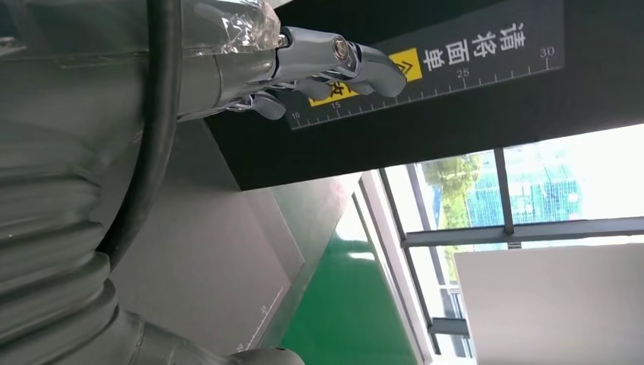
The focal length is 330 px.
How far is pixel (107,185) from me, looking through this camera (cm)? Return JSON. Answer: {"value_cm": 20.7}
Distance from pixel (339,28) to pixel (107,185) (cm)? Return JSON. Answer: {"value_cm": 18.1}
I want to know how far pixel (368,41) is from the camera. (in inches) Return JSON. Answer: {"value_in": 8.5}
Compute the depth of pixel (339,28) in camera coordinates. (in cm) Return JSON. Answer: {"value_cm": 21.7}
